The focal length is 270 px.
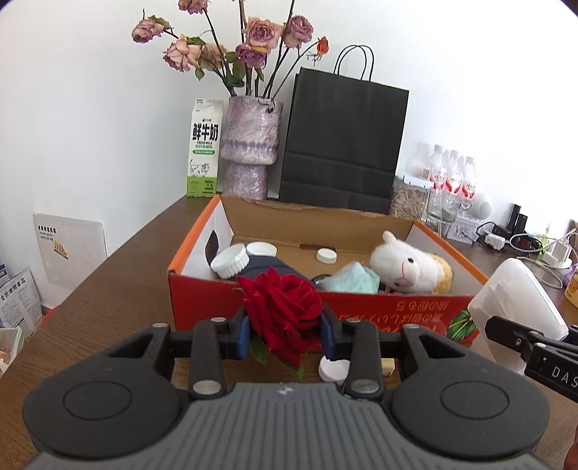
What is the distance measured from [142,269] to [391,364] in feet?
0.990

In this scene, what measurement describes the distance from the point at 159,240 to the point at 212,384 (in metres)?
0.372

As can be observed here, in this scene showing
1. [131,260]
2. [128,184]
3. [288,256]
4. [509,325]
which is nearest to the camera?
[509,325]

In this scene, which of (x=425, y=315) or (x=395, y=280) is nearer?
(x=425, y=315)

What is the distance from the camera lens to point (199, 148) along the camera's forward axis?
1.881ft

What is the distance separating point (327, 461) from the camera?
3.6cm

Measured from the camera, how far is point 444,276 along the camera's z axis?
0.270m

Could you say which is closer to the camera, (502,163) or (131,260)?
(131,260)

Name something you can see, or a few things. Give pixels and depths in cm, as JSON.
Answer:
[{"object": "white cap", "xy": [334, 369], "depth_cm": 20.1}, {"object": "red rose", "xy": [282, 307], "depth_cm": 12.6}, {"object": "cardboard box", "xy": [361, 311], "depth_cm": 20.6}]

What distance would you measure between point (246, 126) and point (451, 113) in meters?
0.579

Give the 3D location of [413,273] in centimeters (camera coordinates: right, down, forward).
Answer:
(12.3, 3.1, 24.2)

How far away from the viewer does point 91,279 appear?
265 millimetres

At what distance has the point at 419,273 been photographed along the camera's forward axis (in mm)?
248

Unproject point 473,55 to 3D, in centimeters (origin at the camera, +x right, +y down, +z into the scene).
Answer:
(57.1, -57.0, 52.4)

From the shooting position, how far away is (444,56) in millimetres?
540

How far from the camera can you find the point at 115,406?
44 millimetres

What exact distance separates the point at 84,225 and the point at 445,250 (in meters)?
1.029

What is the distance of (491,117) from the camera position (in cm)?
59.8
